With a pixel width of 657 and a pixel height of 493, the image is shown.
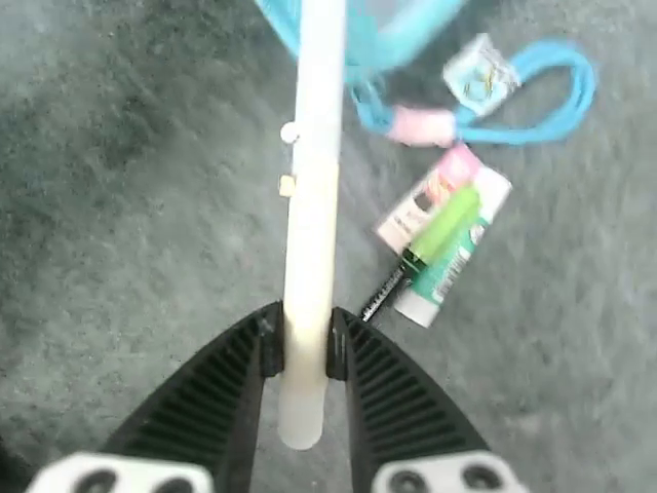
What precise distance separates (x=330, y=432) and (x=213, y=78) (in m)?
0.181

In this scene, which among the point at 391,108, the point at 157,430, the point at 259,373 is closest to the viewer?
the point at 157,430

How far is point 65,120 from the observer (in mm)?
204

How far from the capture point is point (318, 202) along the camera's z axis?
125mm

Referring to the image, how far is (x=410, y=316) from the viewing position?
0.725 ft

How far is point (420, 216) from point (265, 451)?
0.141 metres

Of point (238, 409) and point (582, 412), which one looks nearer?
point (238, 409)

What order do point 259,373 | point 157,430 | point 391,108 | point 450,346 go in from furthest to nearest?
point 450,346, point 391,108, point 259,373, point 157,430

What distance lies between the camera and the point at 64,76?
0.202 meters

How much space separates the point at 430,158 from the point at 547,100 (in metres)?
0.068

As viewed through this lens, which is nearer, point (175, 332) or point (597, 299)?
point (175, 332)

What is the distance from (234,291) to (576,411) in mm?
197

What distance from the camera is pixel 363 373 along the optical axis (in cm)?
10.5

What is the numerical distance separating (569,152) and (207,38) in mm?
185

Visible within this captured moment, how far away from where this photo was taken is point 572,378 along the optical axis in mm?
254

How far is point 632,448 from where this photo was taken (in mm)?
265

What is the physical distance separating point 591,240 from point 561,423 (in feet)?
0.333

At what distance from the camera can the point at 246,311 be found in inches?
8.86

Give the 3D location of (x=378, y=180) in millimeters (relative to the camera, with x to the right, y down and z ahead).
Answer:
(19, -33, 226)

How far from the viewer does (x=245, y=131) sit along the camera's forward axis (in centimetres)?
21.5

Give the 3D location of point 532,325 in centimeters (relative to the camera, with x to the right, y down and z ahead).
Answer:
(10.3, 4.2, 24.8)

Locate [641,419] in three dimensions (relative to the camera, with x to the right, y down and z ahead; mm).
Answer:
(172, 98, 263)

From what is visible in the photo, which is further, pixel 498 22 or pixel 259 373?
pixel 498 22
